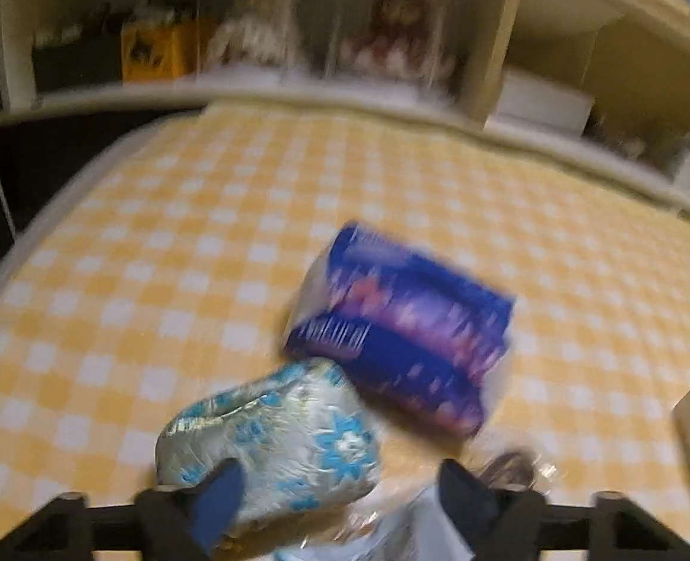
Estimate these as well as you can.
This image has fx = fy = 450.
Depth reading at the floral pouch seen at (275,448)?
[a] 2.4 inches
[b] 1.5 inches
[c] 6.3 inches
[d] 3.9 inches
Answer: c
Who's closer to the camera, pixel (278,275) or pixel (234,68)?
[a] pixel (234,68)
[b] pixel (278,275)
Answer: b
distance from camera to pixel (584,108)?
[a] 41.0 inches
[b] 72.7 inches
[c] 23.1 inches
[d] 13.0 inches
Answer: c
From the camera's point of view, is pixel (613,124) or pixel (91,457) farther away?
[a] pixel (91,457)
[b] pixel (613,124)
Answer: b
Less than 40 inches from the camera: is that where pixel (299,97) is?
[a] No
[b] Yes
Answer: b
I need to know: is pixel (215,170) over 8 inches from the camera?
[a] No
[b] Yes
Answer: b
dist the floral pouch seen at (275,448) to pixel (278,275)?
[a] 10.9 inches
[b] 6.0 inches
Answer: b
